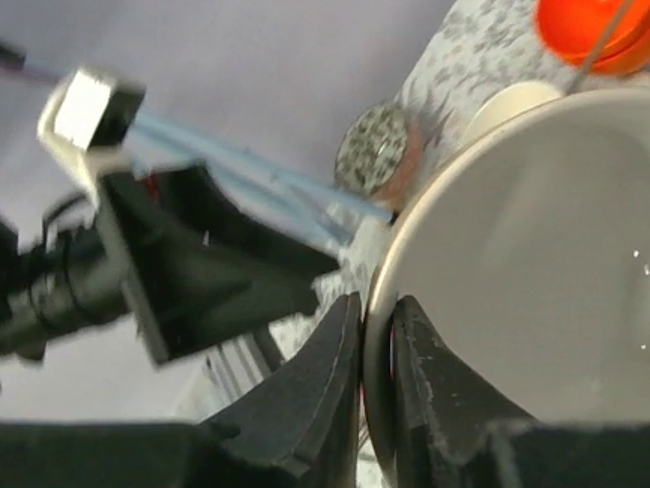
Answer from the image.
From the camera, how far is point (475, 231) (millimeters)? 171 mm
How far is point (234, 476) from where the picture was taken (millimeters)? 35 mm
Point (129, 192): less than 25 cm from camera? No
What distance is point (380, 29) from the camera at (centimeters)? 80.1 cm
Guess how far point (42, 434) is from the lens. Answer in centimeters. 3.5 cm
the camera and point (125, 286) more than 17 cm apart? Yes
